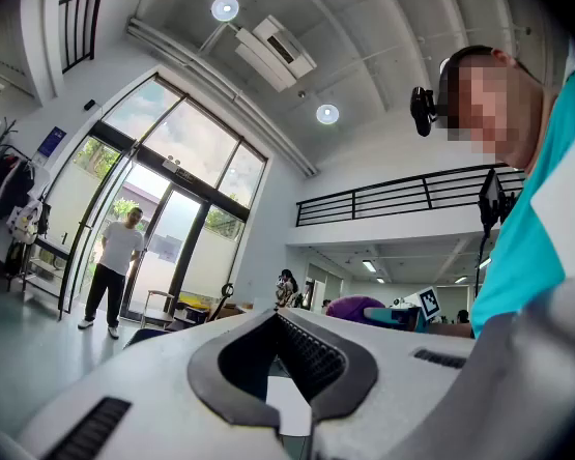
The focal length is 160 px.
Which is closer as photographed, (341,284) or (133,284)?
(133,284)

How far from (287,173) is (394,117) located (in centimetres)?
348.2

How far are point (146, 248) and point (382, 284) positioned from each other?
7.151 m

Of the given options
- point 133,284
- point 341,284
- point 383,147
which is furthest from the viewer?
point 341,284

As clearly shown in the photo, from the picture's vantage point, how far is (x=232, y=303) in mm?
2570

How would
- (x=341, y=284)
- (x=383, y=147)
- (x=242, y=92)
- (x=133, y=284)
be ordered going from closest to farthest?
(x=133, y=284) < (x=242, y=92) < (x=383, y=147) < (x=341, y=284)

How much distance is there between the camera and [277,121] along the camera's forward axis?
4001 mm

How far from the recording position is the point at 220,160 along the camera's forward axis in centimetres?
314.2

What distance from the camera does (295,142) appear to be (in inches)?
178.49

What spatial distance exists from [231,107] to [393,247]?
4.925m

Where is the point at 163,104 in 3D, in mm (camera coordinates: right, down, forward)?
(-2463, -2614, 2083)

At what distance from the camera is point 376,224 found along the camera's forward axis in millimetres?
2762

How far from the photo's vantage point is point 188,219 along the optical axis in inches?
99.65

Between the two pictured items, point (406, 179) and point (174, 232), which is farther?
point (406, 179)

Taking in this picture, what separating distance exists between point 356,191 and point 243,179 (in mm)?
2670

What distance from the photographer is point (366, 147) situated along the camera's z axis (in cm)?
375.4

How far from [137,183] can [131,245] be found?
1.281 metres

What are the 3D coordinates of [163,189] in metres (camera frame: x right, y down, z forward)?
(-2.198, -0.745, 2.247)

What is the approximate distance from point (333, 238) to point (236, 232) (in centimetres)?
207.5

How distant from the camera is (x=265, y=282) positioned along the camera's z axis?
11.056 feet

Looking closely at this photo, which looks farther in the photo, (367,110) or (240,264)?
(367,110)

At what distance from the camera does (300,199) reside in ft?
14.813

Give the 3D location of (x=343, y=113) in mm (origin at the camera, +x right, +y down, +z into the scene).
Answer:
(1626, -3250, 3720)
